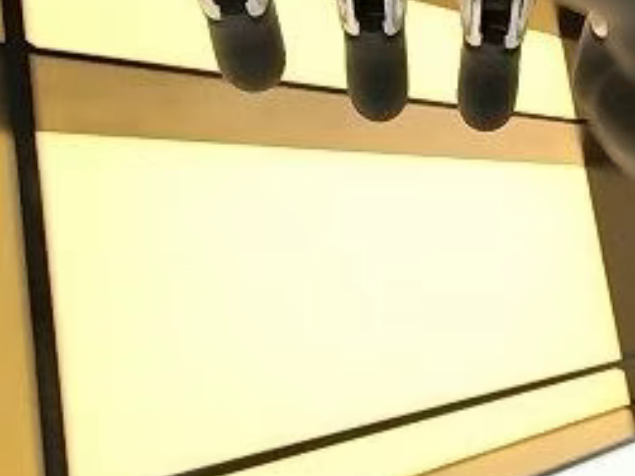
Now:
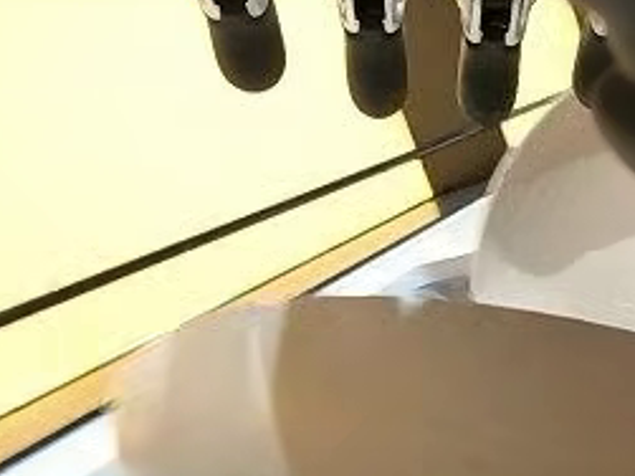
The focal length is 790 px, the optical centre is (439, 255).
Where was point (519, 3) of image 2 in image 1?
on the gripper
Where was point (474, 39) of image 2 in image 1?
on the gripper
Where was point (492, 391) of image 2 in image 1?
out of view
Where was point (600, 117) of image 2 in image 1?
on the gripper
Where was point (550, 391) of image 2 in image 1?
out of view
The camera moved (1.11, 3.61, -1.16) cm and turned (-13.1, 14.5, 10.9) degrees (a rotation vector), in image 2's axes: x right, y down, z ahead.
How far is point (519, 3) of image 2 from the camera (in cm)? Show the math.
In image 1: it moves with the camera, so can't triangulate
Depth by eye ≈ 15.2 cm
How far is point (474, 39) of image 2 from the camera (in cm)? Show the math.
In image 1: it moves with the camera, so can't triangulate
Depth by eye ≈ 16.5 cm
